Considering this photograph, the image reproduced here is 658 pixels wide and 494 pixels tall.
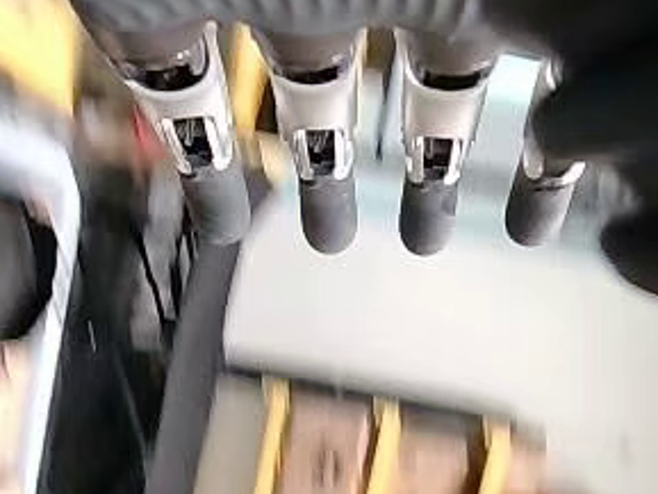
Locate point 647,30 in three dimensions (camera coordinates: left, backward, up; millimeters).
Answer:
(-25, -55, 17)

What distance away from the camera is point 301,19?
0.090m

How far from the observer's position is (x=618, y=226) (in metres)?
0.067

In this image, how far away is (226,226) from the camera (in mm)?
177

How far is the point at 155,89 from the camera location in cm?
12.8

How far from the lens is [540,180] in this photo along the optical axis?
5.67 inches

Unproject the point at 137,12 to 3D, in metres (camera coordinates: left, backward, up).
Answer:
(0.024, -0.093, 0.029)

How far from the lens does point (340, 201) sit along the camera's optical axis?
17.1 cm

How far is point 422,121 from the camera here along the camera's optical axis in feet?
0.485

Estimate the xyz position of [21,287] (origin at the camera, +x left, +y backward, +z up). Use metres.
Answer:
(0.247, -0.566, -0.035)

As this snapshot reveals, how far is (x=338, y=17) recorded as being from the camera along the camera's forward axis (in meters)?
0.089

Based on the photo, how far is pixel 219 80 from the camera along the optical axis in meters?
0.134
